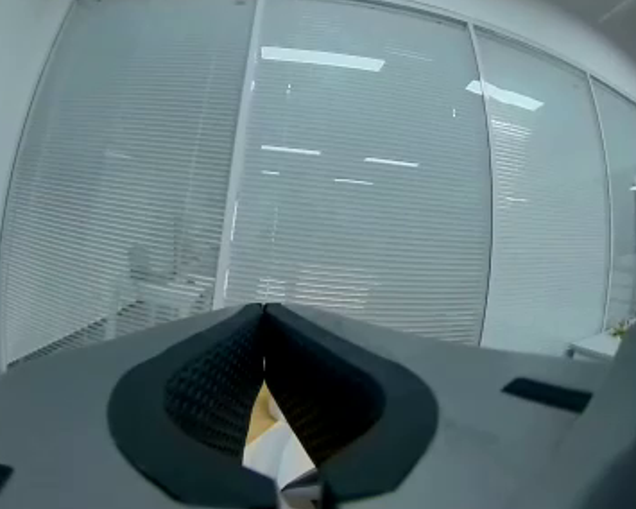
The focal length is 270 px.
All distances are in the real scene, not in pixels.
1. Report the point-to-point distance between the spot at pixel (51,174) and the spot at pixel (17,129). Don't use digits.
thirty-eight centimetres
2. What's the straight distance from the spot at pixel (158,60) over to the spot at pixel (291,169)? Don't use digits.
eighty-four centimetres
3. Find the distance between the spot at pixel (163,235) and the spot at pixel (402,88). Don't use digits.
one hundred twenty-six centimetres
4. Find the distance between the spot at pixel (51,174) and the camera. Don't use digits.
eighty-four centimetres
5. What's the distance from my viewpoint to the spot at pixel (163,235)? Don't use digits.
ninety-seven centimetres
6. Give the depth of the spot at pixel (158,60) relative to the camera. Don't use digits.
eighty-nine centimetres
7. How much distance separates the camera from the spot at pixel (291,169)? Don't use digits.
one hundred five centimetres
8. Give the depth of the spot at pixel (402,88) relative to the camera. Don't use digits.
one hundred twelve centimetres
